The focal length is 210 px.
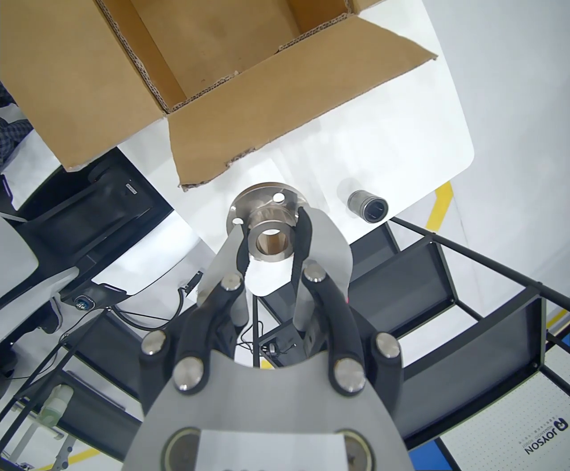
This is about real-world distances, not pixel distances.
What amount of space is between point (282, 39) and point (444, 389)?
868 millimetres

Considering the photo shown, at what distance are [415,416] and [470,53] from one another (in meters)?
1.599

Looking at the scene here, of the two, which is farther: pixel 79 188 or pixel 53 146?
pixel 79 188

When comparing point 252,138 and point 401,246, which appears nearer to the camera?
point 252,138

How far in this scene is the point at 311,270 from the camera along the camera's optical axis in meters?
0.085

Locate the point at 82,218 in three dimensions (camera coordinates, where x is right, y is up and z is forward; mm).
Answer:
(-623, 28, 638)

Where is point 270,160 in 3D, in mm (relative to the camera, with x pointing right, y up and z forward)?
(-19, 131, 413)

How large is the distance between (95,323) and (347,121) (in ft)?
4.387

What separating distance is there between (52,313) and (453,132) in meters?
1.738

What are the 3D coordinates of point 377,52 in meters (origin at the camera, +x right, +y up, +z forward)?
(0.082, 0.146, 0.166)

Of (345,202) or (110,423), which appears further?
(110,423)

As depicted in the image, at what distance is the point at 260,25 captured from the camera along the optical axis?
12.69 inches

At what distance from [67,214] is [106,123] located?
617 mm

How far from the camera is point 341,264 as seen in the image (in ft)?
0.307

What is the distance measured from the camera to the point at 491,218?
1291 mm

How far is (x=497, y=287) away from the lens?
146.5cm

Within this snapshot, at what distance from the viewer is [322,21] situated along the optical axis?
259 mm

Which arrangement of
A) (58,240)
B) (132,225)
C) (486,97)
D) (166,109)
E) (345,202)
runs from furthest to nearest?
(486,97) → (132,225) → (58,240) → (345,202) → (166,109)

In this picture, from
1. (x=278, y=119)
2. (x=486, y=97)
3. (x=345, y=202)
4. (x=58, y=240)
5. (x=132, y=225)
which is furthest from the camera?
(x=486, y=97)

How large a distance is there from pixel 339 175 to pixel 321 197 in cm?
5.9

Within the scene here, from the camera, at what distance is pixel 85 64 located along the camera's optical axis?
0.193m

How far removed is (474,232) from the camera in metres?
1.315

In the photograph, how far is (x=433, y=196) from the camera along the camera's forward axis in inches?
47.64
